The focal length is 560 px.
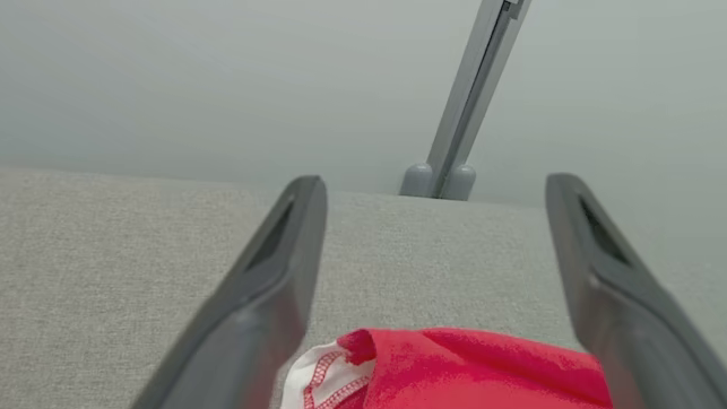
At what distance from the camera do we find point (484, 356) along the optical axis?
31.9 cm

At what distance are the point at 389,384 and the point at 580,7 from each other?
583mm

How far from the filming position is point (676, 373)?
64 mm

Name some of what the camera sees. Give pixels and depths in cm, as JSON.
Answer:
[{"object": "wall posts", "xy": [507, 1], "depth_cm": 65.8}]

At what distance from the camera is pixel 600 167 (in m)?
0.86

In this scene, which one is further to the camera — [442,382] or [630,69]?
[630,69]

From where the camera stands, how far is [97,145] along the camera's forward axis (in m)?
0.68

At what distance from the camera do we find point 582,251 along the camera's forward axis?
8.2 centimetres

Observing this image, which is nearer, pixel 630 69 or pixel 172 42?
pixel 172 42

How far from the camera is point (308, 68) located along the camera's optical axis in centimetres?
66.1

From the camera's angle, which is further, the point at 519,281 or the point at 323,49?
the point at 323,49

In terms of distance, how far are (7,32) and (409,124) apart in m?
0.45

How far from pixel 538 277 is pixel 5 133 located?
1.901ft

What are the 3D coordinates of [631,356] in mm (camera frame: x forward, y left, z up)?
(69, -33, -19)

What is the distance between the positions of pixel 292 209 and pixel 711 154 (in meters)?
0.98

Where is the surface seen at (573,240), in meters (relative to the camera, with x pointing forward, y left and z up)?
(0.085, -0.032, -0.006)

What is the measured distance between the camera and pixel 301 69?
26.03 inches

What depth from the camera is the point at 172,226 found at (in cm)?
39.6
